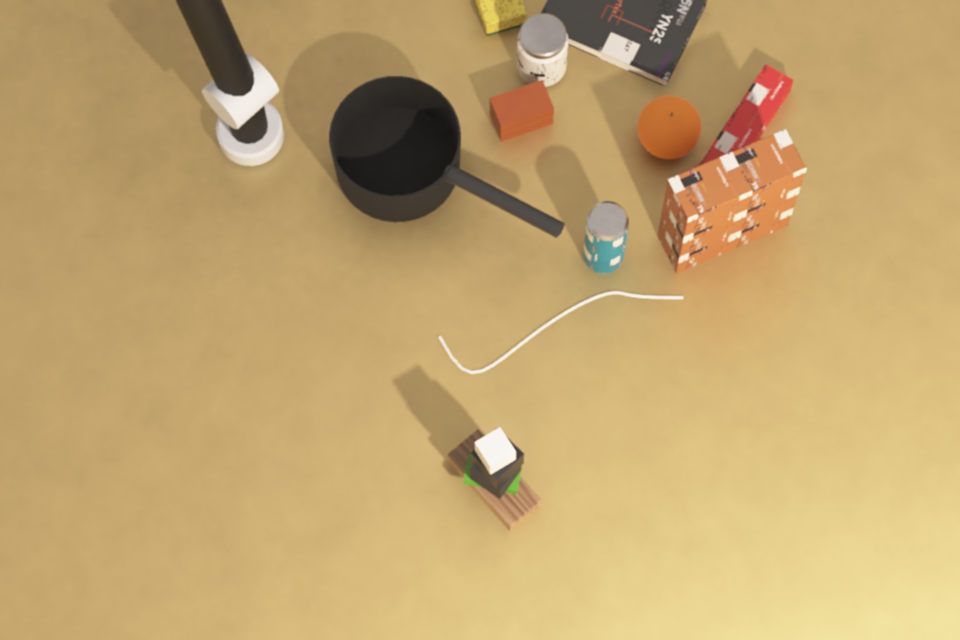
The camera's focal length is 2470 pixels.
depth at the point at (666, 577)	10.1 ft
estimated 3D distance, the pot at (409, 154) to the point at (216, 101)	1.0 ft
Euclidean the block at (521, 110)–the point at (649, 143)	0.6 ft
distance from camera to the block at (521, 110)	10.6 ft
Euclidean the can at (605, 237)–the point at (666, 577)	1.4 ft
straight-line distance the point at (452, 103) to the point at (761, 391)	1.9 ft
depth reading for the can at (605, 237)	10.1 ft
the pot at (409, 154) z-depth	10.7 ft
